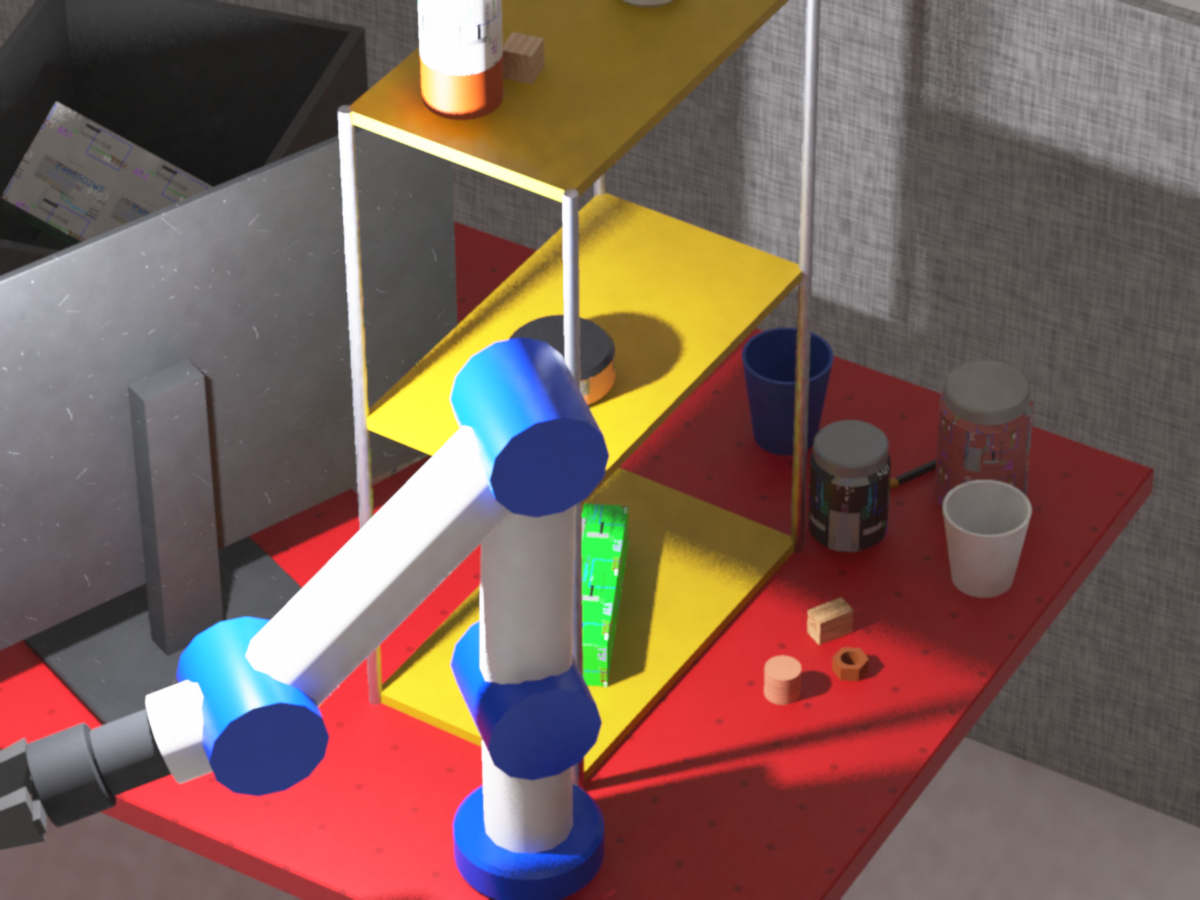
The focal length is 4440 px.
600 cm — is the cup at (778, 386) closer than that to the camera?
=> Yes
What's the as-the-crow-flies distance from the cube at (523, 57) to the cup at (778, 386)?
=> Approximately 62 cm
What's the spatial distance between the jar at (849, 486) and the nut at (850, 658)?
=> Approximately 15 cm
